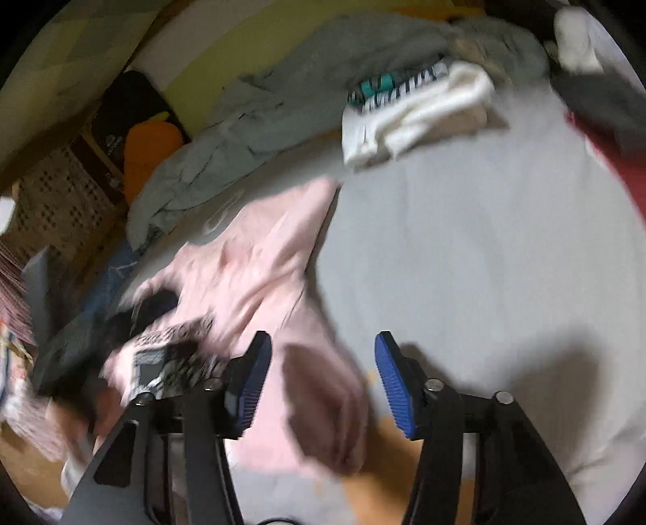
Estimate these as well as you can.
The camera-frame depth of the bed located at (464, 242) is 6 in.
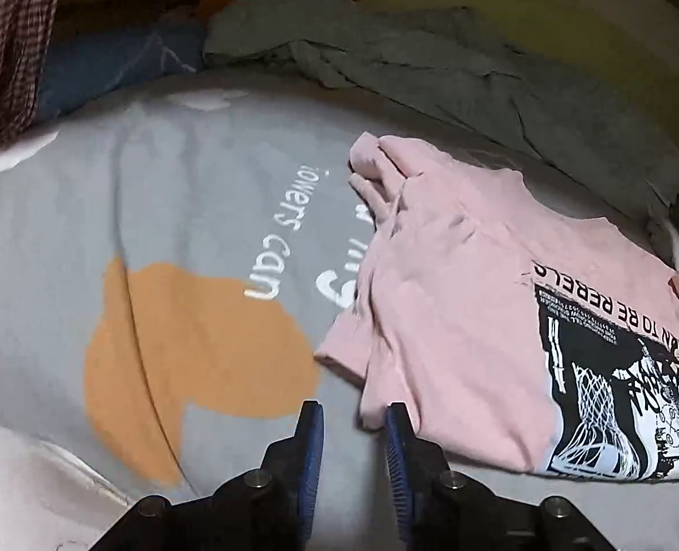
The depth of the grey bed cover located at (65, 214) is 7 in.
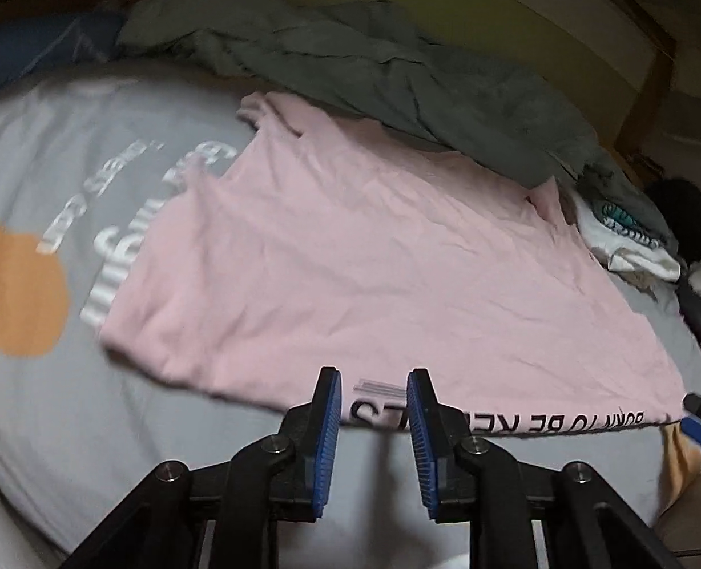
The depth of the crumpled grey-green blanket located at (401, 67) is 25 in.
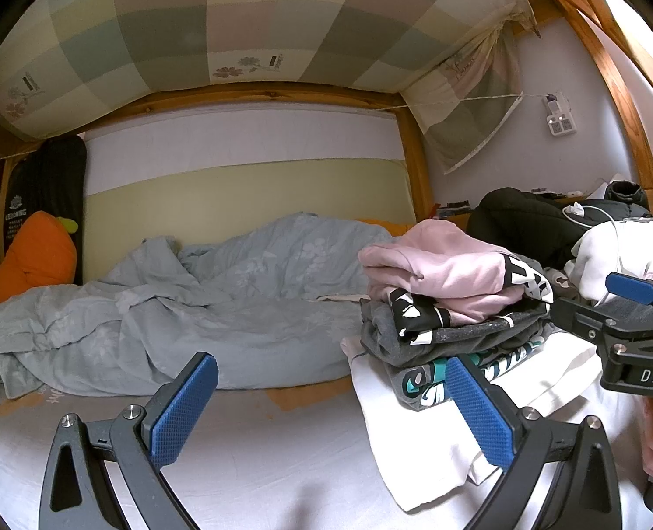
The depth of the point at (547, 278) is 16 in.
